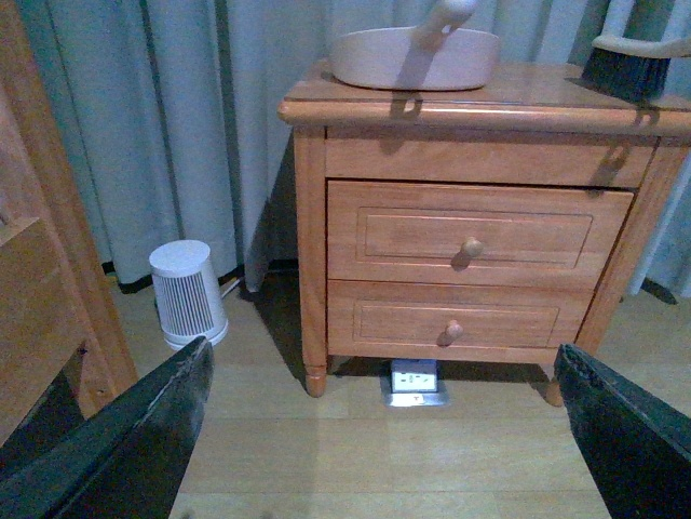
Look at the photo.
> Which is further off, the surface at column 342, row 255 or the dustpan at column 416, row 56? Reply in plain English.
The surface at column 342, row 255 is the farther one.
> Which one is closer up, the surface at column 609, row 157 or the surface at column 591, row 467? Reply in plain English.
The surface at column 591, row 467 is in front.
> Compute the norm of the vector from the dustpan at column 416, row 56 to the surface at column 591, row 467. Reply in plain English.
Somewhere around 19.2 inches.
